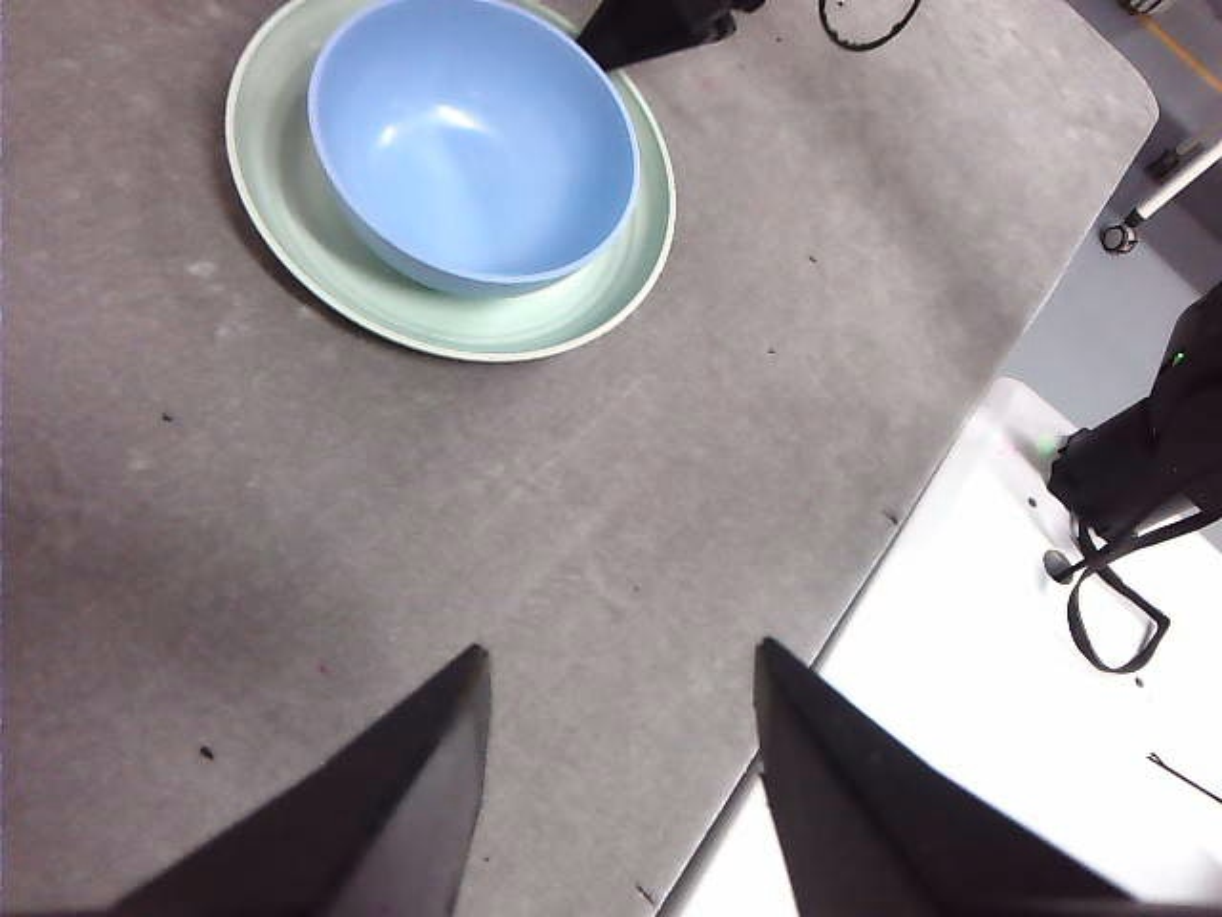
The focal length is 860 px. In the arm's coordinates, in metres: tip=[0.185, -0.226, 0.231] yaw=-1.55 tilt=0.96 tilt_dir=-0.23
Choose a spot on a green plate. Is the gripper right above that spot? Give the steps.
Green plate: at (277, 172)
Spot straight below the gripper: (421, 861)
Gap right in the image: about -0.097 m
Gap up in the image: about 0.260 m
Image right, in the arm's axes = (cos(yaw), sin(yaw)) = (cos(-1.55), sin(-1.55)) = (0.021, -1.000)
Image up, in the arm's axes = (-sin(yaw), cos(yaw)) = (1.000, 0.021)
Move = gap right * image right + gap up * image up = -0.097 * (0.021, -1.000) + 0.260 * (1.000, 0.021) = (0.258, 0.102) m
Goal = tip + move = (0.185, -0.226) + (0.258, 0.102) = (0.443, -0.124) m
Length of the move = sqrt(0.258^2 + 0.102^2) = 0.277 m
Lined up (within 0.02 m)? 0.277 >= 0.02, so no
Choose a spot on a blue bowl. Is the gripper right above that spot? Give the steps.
Blue bowl: at (478, 142)
Spot straight below the gripper: (421, 861)
Gap right in the image: about -0.015 m (measured in the arm's xy plane; from this camera angle, the point appears right of the landing spot)
Gap up in the image: about 0.313 m
Image right, in the arm's axes = (cos(yaw), sin(yaw)) = (cos(-1.55), sin(-1.55)) = (0.021, -1.000)
Image up, in the arm's axes = (-sin(yaw), cos(yaw)) = (1.000, 0.021)
Move = gap right * image right + gap up * image up = -0.015 * (0.021, -1.000) + 0.313 * (1.000, 0.021) = (0.313, 0.022) m
Goal = tip + move = (0.185, -0.226) + (0.313, 0.022) = (0.498, -0.204) m
Length of the move = sqrt(0.313^2 + 0.022^2) = 0.314 m
Lined up (within 0.02 m)? 0.314 >= 0.02, so no
